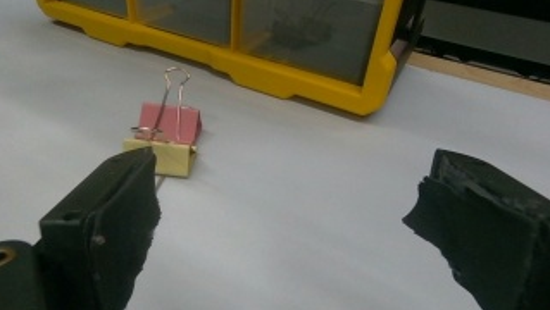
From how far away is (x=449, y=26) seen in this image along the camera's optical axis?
58.63 inches

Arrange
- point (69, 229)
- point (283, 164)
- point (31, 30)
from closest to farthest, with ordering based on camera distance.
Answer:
point (69, 229) → point (283, 164) → point (31, 30)

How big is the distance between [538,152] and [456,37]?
139.3 centimetres

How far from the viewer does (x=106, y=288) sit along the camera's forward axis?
69mm

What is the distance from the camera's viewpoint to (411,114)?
318 mm

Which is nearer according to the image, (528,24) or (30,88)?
(30,88)

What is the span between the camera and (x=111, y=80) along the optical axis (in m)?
0.324

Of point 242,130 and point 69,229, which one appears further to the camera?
point 242,130

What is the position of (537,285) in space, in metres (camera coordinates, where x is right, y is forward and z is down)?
(0.045, 0.066, 0.022)

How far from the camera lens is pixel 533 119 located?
1.077 ft

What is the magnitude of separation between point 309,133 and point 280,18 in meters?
0.096

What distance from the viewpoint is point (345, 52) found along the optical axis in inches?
11.32

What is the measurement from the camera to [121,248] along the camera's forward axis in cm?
7.6

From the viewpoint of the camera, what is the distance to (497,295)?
7.4 cm

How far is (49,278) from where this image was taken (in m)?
0.065

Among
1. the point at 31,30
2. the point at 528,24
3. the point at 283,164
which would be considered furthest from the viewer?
the point at 528,24

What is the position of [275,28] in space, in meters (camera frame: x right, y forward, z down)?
(0.000, 0.304, -0.103)

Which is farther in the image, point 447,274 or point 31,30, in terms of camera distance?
point 31,30

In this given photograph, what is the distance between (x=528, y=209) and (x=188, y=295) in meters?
0.144

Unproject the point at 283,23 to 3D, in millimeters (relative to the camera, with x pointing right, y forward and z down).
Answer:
(7, 298, -105)

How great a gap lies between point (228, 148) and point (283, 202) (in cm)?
6.1

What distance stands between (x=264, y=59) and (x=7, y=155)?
0.205m

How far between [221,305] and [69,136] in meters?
0.169
